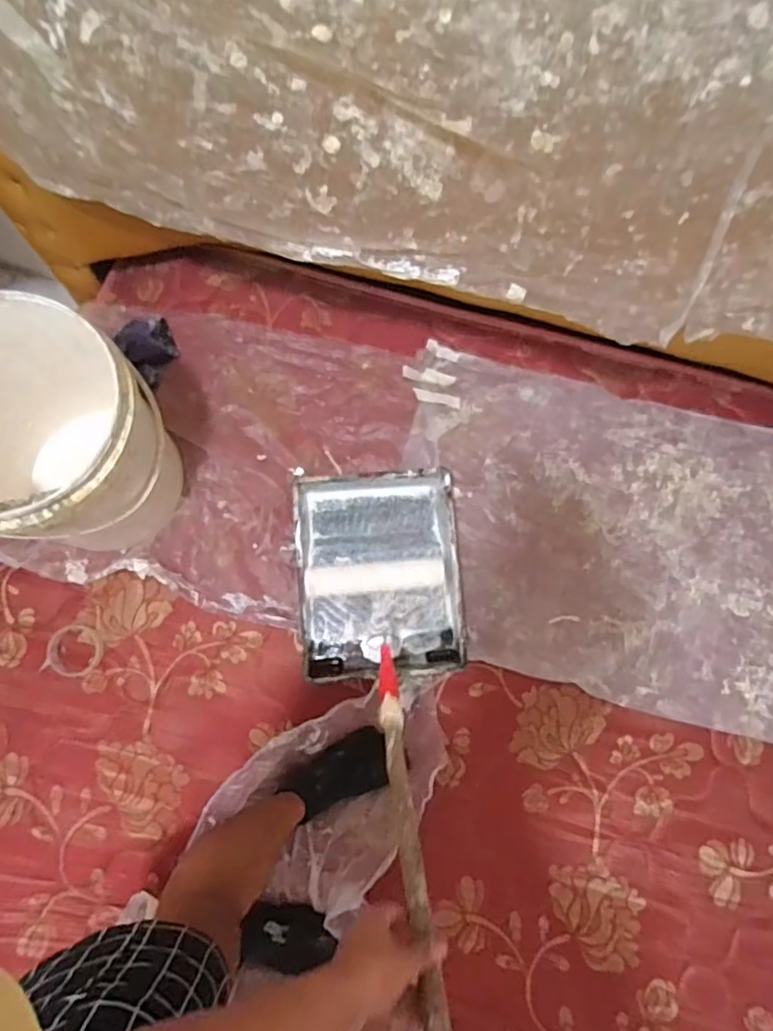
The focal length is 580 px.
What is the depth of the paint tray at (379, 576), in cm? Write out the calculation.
Edge pixels: (368, 474), (368, 679)
Physical span ≈ 36.3 cm
Apparent span = 679 - 474 = 205 px
Depth = focal length * physical span / apparent span = 580 * 36.3 / 205 = 102.7 cm
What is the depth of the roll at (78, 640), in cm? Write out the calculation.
Edge pixels: (46, 650), (105, 650)
Physical span ≈ 10.1 cm
Apparent span = 105 - 46 = 59 px
Depth = focal length * physical span / apparent span = 580 * 10.1 / 59 = 99.3 cm
